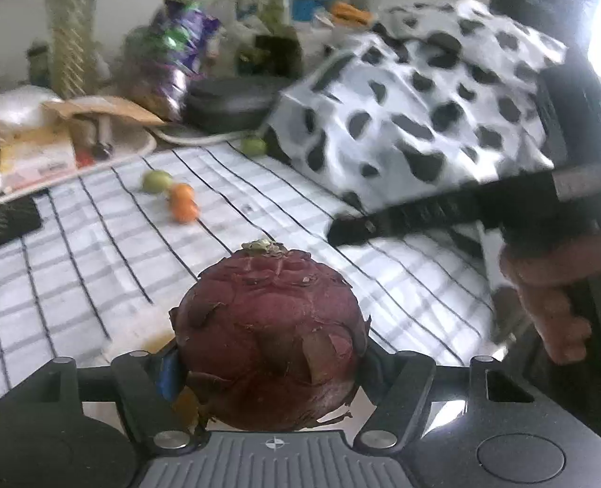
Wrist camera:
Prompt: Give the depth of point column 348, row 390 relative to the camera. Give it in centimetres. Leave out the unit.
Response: 11.7

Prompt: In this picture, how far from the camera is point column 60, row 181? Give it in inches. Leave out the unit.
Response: 14.1

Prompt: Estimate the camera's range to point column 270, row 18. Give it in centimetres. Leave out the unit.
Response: 67.4

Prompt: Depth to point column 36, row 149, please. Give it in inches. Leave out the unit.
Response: 14.2

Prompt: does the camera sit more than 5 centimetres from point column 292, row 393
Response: Yes.

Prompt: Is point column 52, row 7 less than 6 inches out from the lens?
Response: No.

